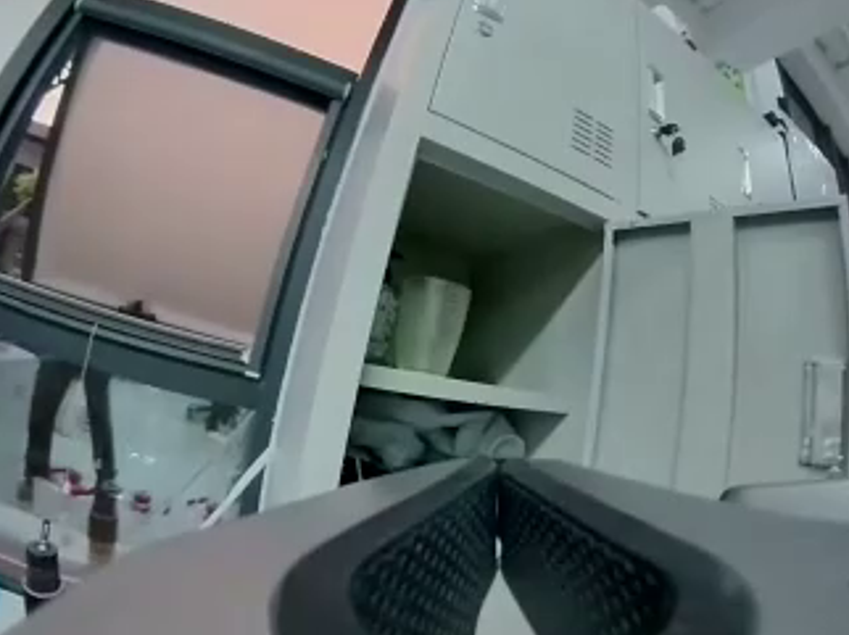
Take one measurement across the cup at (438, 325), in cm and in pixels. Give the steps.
True size ≈ 7.3 cm
Edge pixels: (395, 318), (463, 330)
Apparent size = √((463 − 395)² + (330 − 318)²) = 69 px
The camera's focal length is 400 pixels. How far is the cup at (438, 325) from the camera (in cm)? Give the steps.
Depth = focal length × true size ÷ apparent size = 400 × 7.3 ÷ 69 = 42.3 cm
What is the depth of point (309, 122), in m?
1.05
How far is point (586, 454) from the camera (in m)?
0.38
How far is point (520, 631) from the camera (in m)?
0.31
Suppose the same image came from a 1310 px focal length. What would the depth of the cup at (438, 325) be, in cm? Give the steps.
Depth = focal length × true size ÷ apparent size = 1310 × 7.3 ÷ 69 = 138.6 cm
